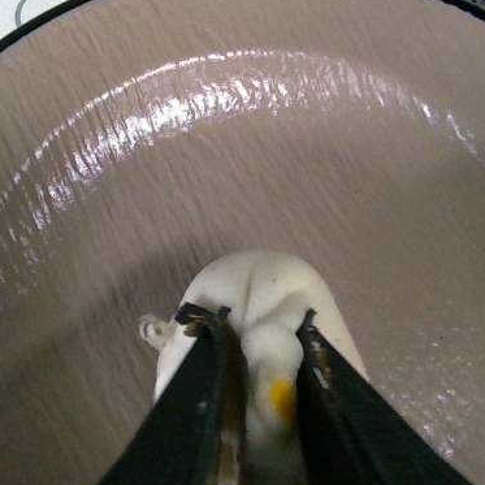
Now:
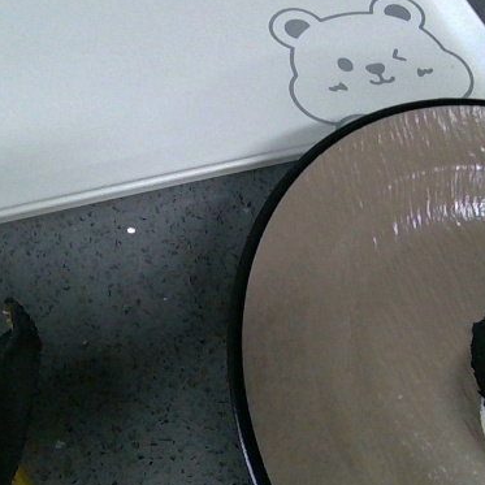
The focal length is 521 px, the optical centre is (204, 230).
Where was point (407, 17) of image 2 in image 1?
out of view
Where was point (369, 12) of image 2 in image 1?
out of view
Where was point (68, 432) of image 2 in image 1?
out of view
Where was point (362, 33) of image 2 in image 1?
out of view
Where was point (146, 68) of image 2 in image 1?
out of view
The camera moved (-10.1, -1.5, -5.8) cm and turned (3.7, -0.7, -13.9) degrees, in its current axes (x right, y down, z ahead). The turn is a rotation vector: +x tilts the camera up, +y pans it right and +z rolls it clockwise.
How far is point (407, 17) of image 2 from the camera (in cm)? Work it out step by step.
Match in image 1: out of view, so can't triangulate
Depth ~ 31.8 cm
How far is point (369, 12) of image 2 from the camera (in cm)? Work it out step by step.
Match in image 1: out of view, so can't triangulate
Depth ~ 31.8 cm
